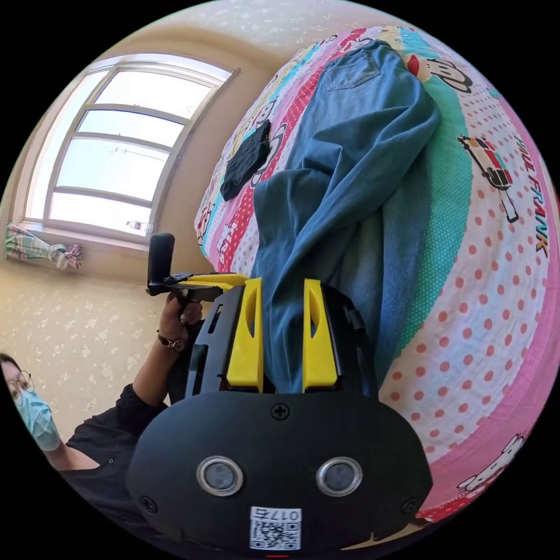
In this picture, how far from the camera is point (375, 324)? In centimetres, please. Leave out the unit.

11.2

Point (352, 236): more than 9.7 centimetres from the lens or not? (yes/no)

Yes.

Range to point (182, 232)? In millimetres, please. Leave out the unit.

1142

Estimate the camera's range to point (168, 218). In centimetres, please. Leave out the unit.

104.3

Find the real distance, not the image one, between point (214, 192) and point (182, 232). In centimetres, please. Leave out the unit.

73.0

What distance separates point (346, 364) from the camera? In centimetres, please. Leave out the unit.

6.4

